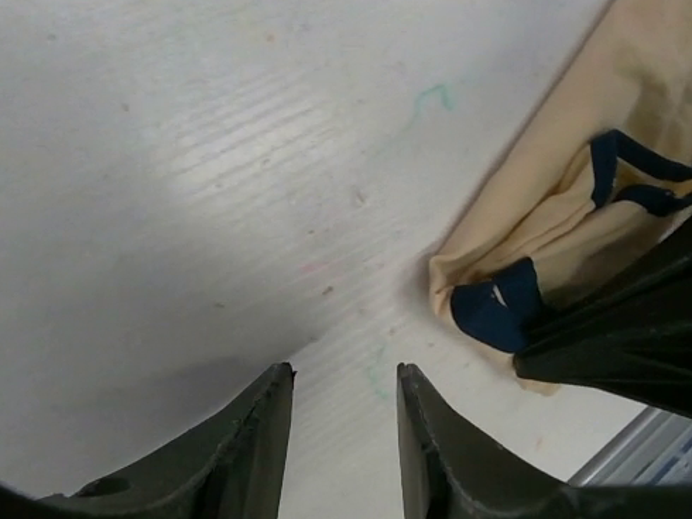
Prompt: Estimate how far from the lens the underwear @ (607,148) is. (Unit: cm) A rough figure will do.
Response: 19 cm

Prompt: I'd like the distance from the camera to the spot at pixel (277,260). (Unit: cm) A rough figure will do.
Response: 15 cm

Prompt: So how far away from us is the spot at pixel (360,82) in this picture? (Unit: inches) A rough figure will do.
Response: 6 in

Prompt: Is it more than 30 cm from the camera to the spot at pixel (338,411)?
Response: No

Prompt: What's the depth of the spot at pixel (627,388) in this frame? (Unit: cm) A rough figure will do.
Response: 18 cm

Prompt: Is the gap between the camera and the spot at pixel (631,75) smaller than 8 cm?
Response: No

